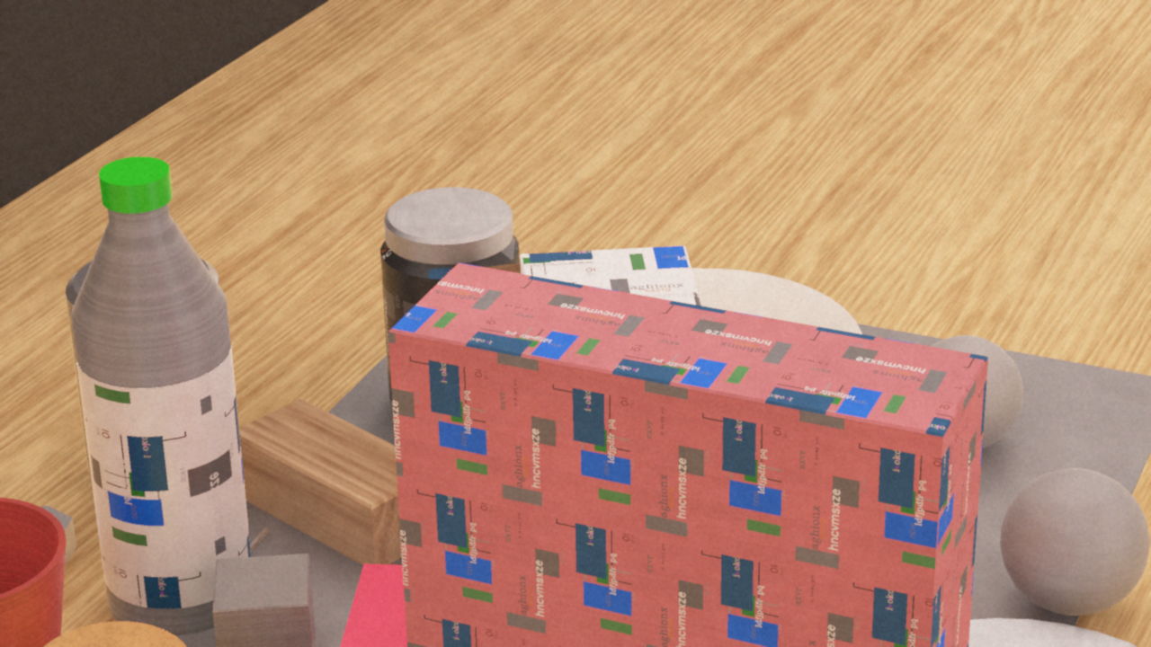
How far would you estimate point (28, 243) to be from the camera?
1505 mm

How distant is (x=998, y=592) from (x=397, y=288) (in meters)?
0.34

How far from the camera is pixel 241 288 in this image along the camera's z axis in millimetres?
1449

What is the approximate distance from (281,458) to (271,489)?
23 millimetres

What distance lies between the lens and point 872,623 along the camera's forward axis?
0.79 meters

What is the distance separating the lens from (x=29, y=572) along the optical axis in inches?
43.13

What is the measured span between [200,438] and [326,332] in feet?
1.00

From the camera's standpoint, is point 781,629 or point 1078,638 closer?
point 781,629

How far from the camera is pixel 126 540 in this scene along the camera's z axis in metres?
1.12

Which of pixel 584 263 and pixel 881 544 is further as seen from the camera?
pixel 584 263

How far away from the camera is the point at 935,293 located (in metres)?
1.43

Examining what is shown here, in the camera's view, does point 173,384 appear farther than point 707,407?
Yes

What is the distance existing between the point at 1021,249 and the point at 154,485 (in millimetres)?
595

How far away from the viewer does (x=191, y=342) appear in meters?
1.08

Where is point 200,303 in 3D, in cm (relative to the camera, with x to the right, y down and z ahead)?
(-16.2, -0.9, 108.1)

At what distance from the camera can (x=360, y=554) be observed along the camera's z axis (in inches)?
46.64

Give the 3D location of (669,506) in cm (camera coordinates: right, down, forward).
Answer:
(3.0, 5.8, 79.8)
